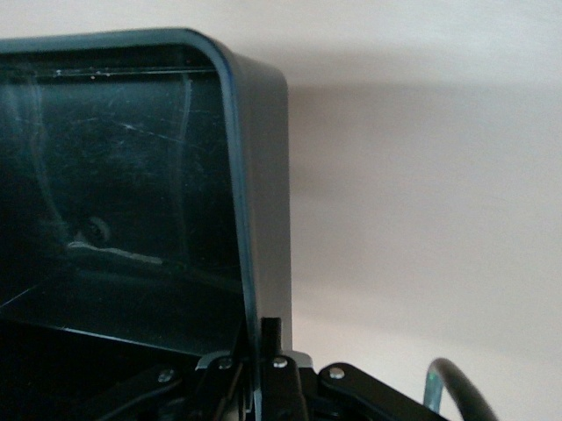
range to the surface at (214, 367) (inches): 4.5
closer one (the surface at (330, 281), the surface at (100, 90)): surface at (100, 90)
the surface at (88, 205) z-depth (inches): 10.8
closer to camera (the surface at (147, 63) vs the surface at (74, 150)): surface at (147, 63)
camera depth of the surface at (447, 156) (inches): 11.8
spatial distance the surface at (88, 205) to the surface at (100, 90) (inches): 3.8
